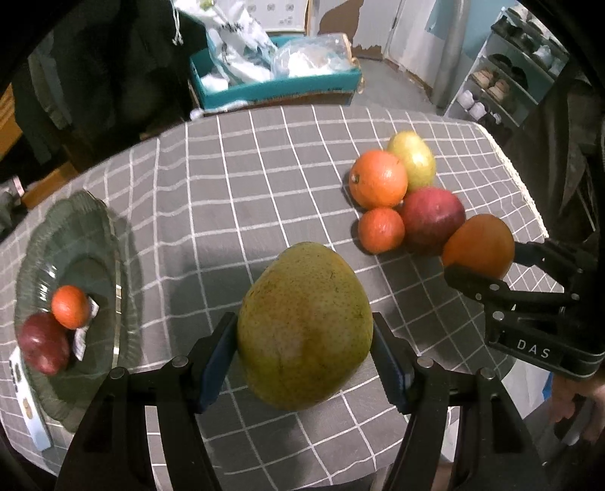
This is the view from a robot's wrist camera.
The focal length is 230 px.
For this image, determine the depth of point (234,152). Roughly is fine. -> About 9 inches.
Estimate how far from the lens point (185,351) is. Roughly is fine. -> About 6 inches.
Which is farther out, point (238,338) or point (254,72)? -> Point (254,72).
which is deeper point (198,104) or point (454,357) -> Point (198,104).
